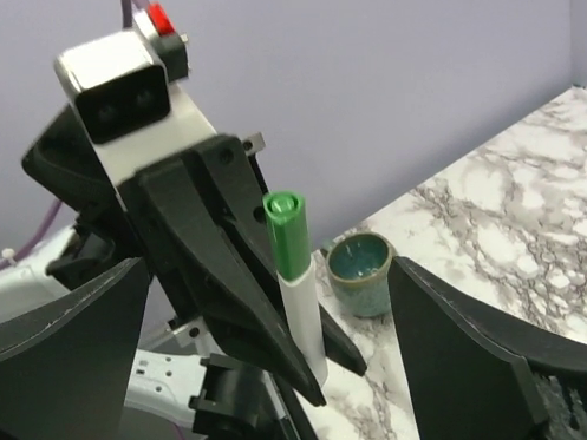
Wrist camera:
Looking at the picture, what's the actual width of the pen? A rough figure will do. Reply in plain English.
I'd estimate 1cm.
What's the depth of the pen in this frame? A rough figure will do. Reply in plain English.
Approximately 13cm.
